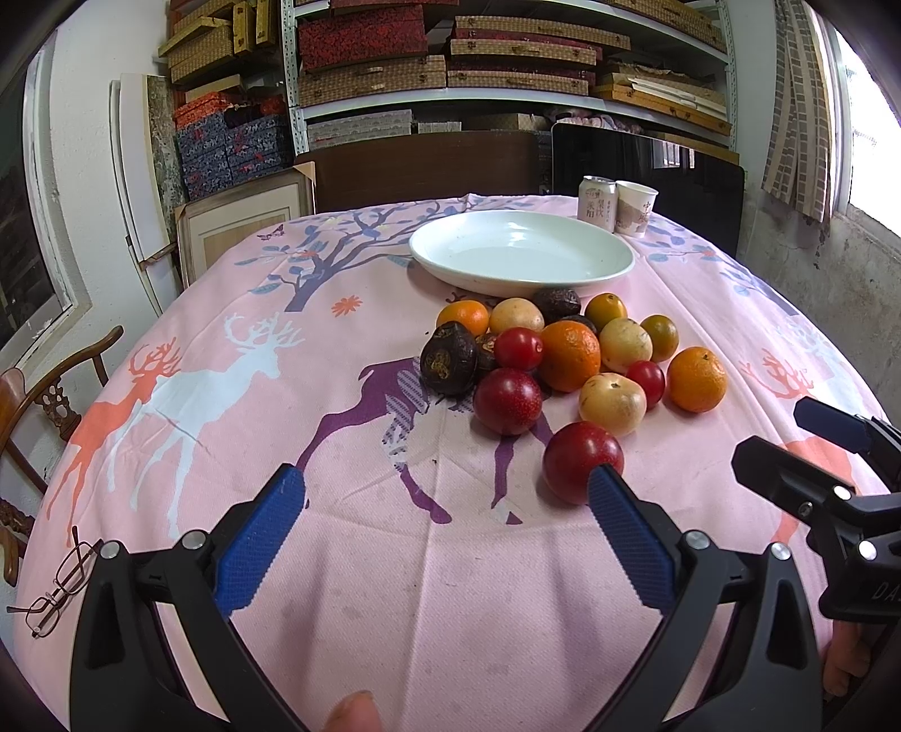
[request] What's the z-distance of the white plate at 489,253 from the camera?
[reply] ~0.411 m.
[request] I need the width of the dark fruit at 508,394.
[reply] ~0.038 m.
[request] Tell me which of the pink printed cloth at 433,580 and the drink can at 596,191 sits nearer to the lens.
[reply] The pink printed cloth.
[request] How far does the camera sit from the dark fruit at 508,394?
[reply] ~0.184 m.
